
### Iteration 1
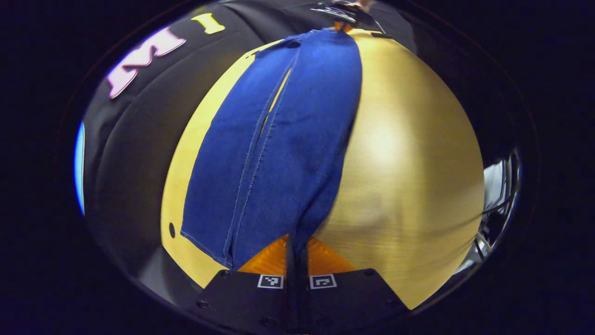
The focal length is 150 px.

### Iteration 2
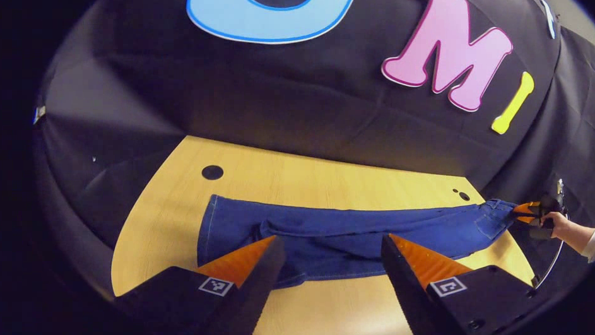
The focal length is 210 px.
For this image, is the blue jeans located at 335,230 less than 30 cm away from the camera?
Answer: Nope.
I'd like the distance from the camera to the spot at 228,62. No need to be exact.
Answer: Roughly 32 cm.
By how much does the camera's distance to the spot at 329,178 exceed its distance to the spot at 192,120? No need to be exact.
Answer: Roughly 9 cm.
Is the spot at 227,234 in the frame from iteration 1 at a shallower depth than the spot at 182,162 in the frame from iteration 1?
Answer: Yep.
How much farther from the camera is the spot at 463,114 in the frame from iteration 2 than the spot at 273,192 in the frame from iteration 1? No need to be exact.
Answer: 22 cm.
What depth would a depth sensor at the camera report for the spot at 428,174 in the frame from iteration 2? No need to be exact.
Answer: Roughly 65 cm.
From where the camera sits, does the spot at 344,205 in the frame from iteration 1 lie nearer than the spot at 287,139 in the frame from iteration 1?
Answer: Yep.
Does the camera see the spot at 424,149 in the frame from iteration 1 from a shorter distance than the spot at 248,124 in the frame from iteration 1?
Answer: Yep.
